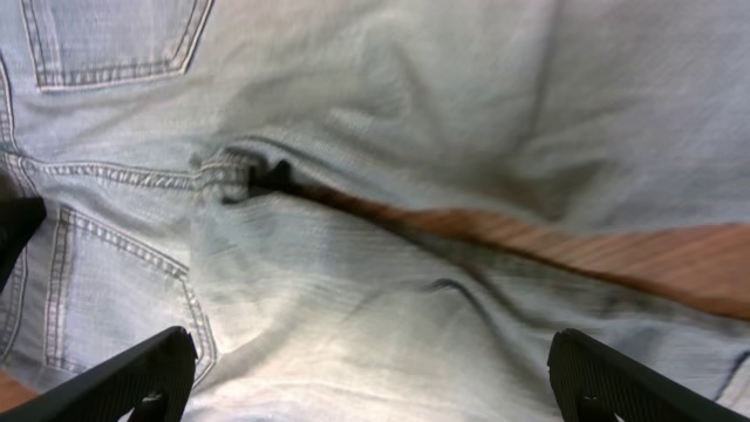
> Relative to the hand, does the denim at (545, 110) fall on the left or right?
right
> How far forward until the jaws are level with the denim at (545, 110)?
about 4.1 inches
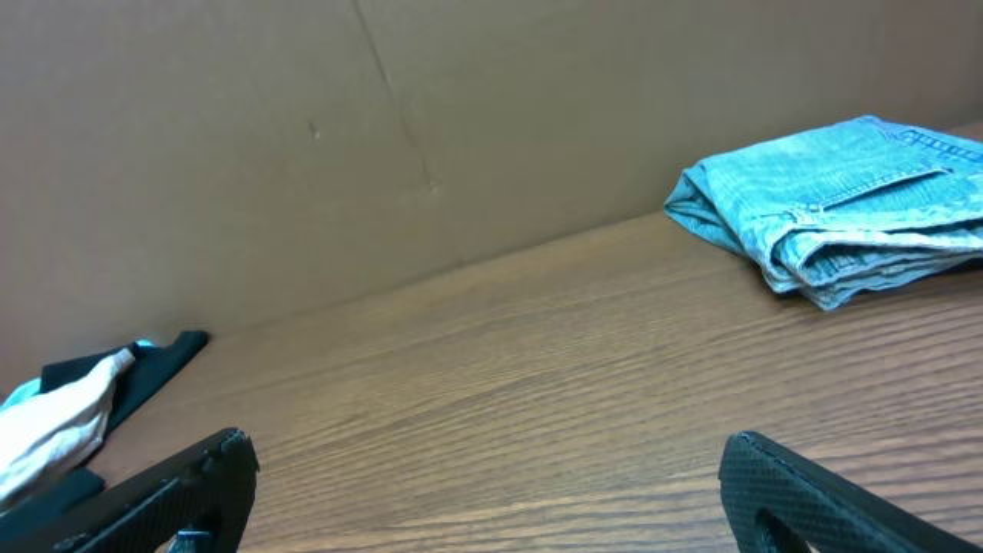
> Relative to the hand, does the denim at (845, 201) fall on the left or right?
right
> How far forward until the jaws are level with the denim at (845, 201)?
about 12.1 inches
